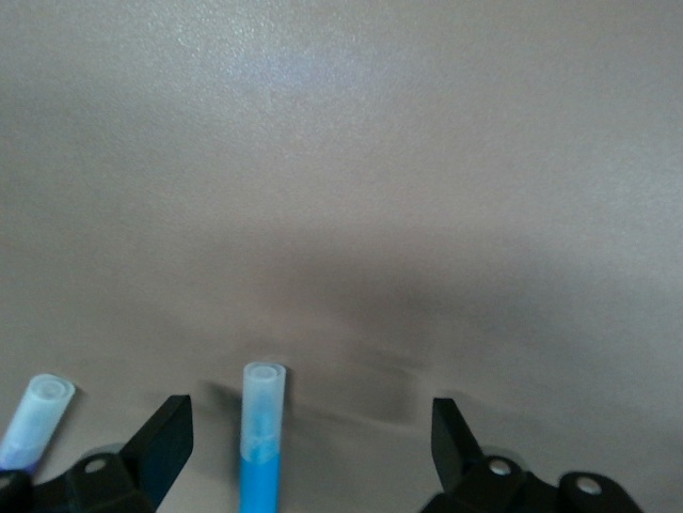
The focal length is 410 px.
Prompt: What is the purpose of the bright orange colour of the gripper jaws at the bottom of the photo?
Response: The gripper jaws are black rather than bright orange.

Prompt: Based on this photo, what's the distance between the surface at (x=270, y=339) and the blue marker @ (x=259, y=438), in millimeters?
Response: 38 millimeters.

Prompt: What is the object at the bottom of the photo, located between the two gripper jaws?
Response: It appears to be a blue marker with a translucent cap.

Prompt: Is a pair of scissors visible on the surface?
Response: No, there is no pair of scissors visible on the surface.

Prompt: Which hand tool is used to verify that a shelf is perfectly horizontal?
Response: A spirit level

